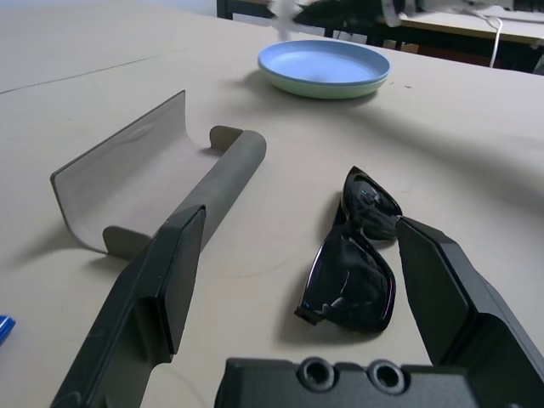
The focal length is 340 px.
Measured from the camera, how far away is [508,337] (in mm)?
73

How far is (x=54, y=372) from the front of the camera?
16.2 centimetres

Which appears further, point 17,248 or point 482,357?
point 17,248

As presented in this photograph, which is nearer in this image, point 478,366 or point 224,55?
point 478,366

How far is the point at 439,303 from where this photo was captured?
93 mm

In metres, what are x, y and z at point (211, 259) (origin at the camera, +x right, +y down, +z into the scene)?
(-0.040, 0.035, 0.223)

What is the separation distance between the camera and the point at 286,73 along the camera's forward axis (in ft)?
1.633

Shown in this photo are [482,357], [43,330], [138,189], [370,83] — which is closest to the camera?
[482,357]

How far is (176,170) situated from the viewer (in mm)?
300

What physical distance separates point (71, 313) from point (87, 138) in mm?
212

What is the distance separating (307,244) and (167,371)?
0.391 feet

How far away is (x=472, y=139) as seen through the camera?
376 millimetres

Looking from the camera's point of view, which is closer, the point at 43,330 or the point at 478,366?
the point at 478,366

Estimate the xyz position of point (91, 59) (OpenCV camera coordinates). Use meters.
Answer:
(-0.282, -0.233, 0.522)

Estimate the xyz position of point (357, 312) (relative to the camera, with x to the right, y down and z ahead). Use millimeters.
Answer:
(48, 59, 186)

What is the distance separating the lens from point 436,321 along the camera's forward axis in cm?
9.3

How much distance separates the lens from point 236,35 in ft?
2.228

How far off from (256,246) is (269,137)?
6.35 inches

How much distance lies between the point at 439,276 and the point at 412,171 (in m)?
0.249

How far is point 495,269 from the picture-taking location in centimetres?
22.7

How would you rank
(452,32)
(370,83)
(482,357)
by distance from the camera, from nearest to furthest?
(482,357)
(370,83)
(452,32)

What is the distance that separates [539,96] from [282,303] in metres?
0.533

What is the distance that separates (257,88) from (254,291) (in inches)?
13.22
